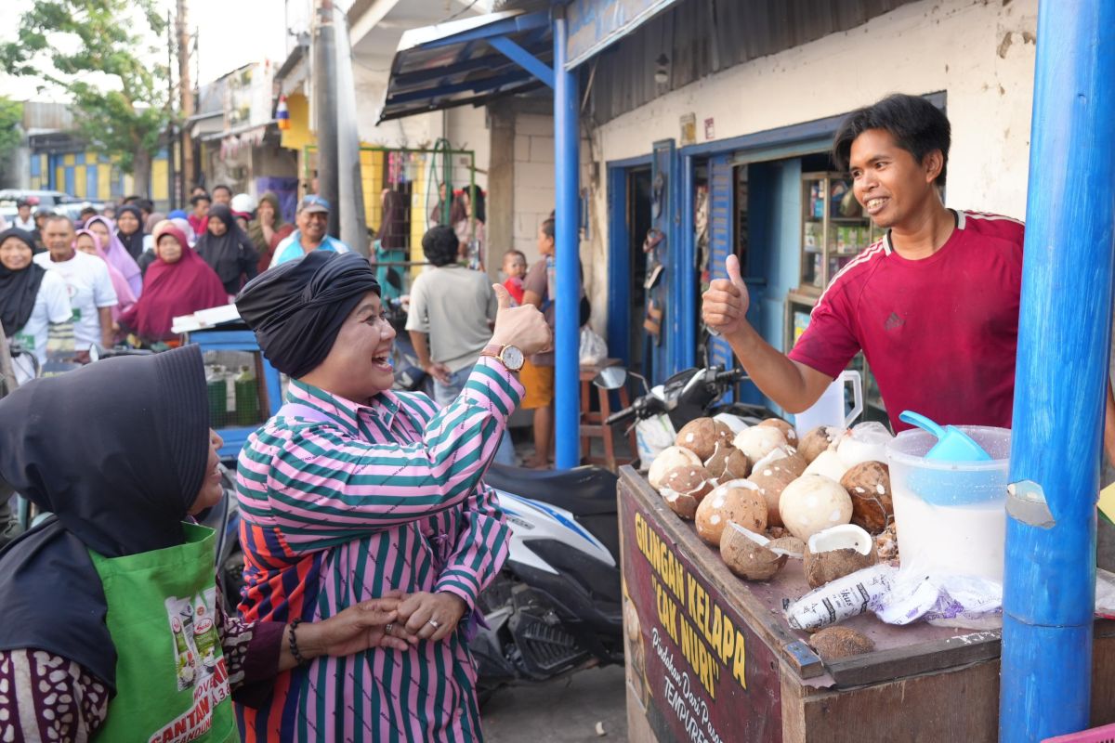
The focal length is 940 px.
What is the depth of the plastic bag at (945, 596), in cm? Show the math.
Endpoints: (872, 607), (1000, 612)
Actual size ≈ 23.6 cm
Apparent size = sqrt((1000 - 872)^2 + (612 - 607)^2) = 128 px
Depth = focal length * actual size / apparent size = 940 * 23.6 / 128 = 173.3 cm
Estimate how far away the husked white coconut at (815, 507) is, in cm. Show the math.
Endpoints: (779, 507), (852, 507)
Actual size ≈ 16.6 cm
Apparent size = 852 - 779 = 73 px
Depth = focal length * actual size / apparent size = 940 * 16.6 / 73 = 213.8 cm
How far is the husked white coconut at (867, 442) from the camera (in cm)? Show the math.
Endpoints: (836, 445), (888, 444)
Actual size ≈ 12.6 cm
Apparent size = sqrt((888 - 836)^2 + (445 - 444)^2) = 52 px
Depth = focal length * actual size / apparent size = 940 * 12.6 / 52 = 227.8 cm
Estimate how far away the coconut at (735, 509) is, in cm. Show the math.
Endpoints: (695, 513), (768, 513)
Actual size ≈ 17.2 cm
Apparent size = 768 - 695 = 73 px
Depth = focal length * actual size / apparent size = 940 * 17.2 / 73 = 221.5 cm
